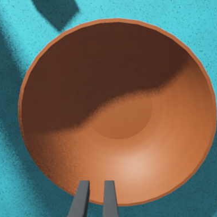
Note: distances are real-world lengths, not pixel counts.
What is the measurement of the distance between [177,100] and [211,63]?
0.05 m

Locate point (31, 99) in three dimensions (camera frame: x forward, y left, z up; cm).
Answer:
(22.3, 7.3, 0.9)

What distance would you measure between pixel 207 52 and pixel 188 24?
35 mm

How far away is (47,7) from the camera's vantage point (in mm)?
238

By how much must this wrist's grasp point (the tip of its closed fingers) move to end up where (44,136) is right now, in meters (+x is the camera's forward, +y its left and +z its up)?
(0.111, 0.060, 0.015)

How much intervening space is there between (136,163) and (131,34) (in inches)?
5.52

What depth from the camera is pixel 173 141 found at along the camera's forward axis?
24.6 centimetres

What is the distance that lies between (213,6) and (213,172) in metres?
0.19

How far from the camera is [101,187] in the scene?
9.83 inches

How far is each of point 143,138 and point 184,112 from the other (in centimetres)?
5.7

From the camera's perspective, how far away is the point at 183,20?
9.06 inches

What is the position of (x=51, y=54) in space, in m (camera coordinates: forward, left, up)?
(0.206, 0.051, 0.048)

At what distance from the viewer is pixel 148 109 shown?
0.840 ft

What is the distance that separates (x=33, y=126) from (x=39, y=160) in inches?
1.32

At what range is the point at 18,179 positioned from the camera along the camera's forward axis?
11.93 inches

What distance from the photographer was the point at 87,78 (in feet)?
0.82

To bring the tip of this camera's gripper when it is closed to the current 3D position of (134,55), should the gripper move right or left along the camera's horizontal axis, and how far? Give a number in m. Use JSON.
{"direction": "right", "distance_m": 0.033}

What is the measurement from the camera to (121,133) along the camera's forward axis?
26.7 centimetres

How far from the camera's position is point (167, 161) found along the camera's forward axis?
245 millimetres

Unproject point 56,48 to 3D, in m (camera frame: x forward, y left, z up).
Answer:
(0.203, 0.046, 0.053)
